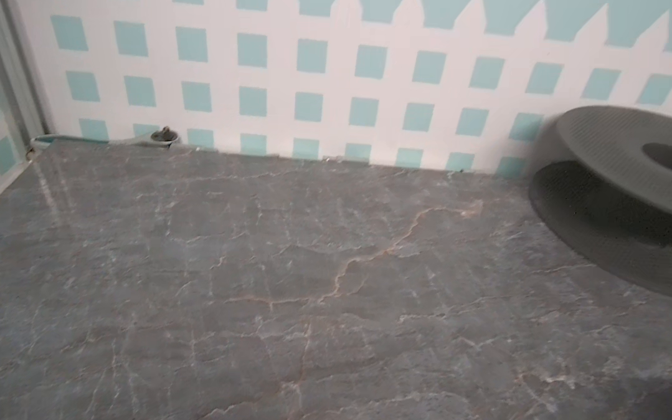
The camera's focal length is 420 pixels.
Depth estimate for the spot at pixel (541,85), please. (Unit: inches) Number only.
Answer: 17.9
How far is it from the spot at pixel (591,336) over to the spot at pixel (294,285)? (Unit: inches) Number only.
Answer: 8.5
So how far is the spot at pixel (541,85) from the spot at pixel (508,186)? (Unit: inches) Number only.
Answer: 4.1
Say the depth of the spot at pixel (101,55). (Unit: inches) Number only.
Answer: 16.6
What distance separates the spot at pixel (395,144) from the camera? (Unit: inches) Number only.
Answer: 19.1
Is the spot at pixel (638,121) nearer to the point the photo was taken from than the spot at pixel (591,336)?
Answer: No.
